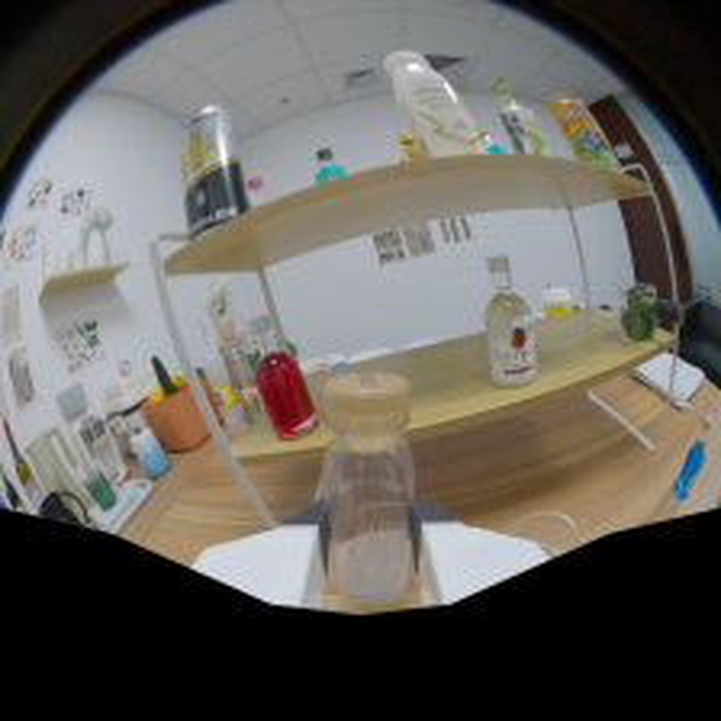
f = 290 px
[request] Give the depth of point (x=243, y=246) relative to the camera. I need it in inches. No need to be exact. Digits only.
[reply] 8
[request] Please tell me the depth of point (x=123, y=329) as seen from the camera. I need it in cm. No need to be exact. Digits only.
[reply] 76
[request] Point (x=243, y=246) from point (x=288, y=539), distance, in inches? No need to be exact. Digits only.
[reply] 8
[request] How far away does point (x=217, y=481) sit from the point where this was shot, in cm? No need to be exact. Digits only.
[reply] 46
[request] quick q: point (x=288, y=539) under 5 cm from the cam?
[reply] Nope
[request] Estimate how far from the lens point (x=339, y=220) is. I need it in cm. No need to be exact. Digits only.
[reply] 22
